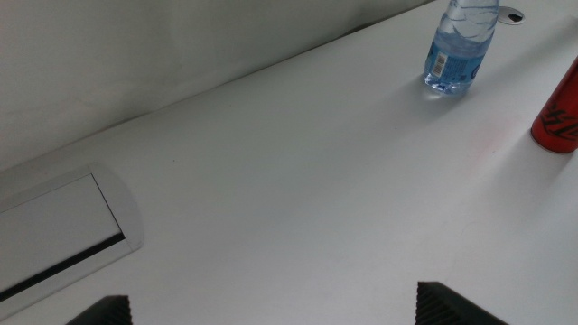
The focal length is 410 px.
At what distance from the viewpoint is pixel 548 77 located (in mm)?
529

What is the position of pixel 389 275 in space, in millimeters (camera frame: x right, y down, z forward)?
(92, 103, 373)

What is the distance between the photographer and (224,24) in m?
0.458

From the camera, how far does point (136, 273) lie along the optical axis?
382 millimetres

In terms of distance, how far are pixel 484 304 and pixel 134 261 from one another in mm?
318

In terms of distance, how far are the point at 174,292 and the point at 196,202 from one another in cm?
9.4

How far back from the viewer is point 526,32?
58.4 centimetres

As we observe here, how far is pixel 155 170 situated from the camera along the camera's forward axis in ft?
1.469

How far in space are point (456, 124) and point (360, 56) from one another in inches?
6.34

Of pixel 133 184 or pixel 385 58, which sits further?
pixel 385 58

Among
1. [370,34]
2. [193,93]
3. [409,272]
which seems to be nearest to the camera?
[409,272]

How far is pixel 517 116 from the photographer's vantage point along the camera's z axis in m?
0.488

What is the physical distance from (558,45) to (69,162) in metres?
0.643

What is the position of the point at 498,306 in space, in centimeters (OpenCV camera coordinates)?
(18.1, 12.4, 35.5)

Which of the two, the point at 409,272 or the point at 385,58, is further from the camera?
the point at 385,58

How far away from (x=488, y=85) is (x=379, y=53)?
0.144 m

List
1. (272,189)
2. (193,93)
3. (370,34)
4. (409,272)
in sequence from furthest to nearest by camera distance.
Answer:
(370,34)
(193,93)
(272,189)
(409,272)

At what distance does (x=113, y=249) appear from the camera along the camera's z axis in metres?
0.396

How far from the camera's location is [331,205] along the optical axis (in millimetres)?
420

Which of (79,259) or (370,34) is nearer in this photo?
(79,259)

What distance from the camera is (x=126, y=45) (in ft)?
1.311

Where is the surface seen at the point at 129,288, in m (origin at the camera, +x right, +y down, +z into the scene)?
(-0.144, 0.114, 0.373)

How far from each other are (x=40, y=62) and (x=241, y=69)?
0.765 feet
